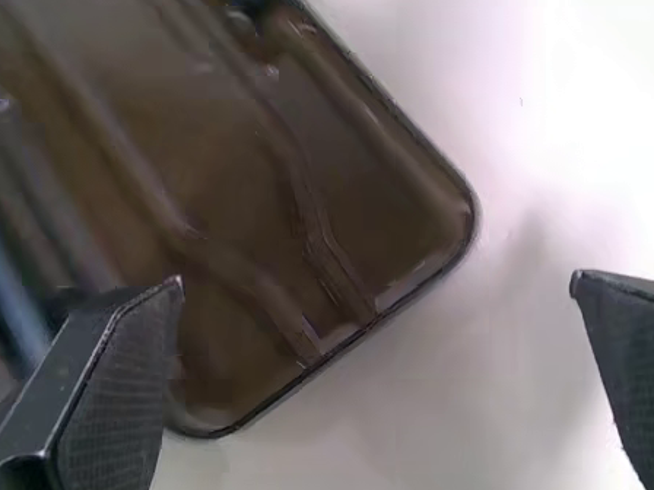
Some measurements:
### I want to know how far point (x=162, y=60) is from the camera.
Relative to the camera, point (x=162, y=60) sits at a depth of 5.5 in.

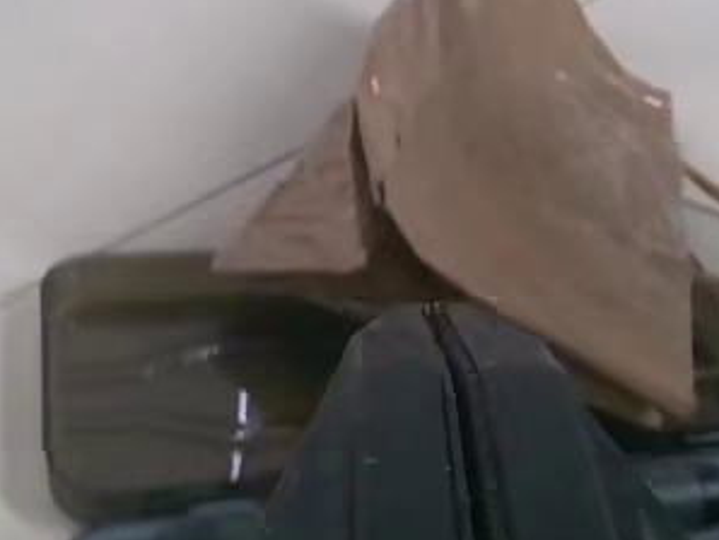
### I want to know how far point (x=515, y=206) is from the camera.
Relative to the camera, point (x=515, y=206) sits at a depth of 10.5 in.

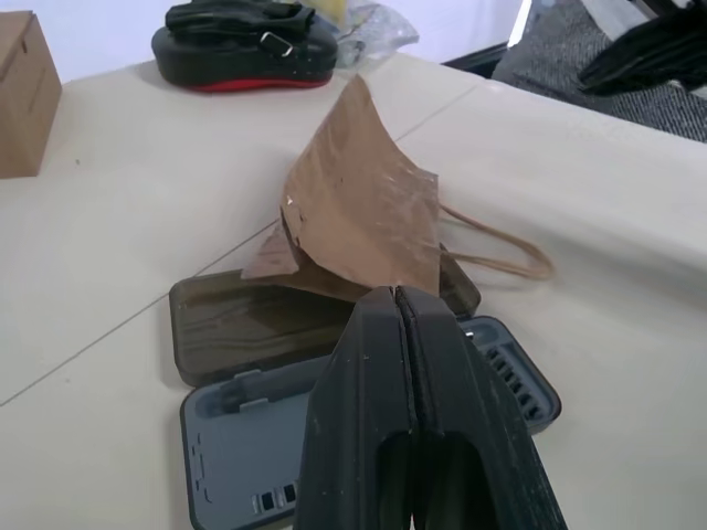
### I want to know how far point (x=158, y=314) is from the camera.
Relative to the camera, point (x=158, y=314) sits at a depth of 11.4 in.

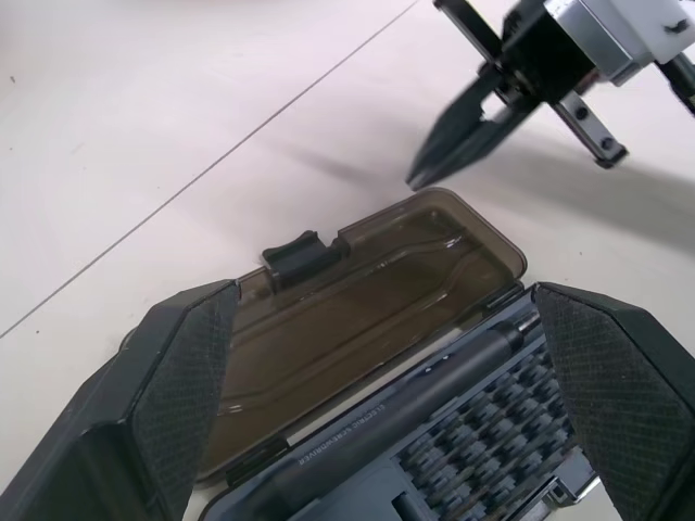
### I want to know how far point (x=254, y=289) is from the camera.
Relative to the camera, point (x=254, y=289) sits at a depth of 8.9 in.

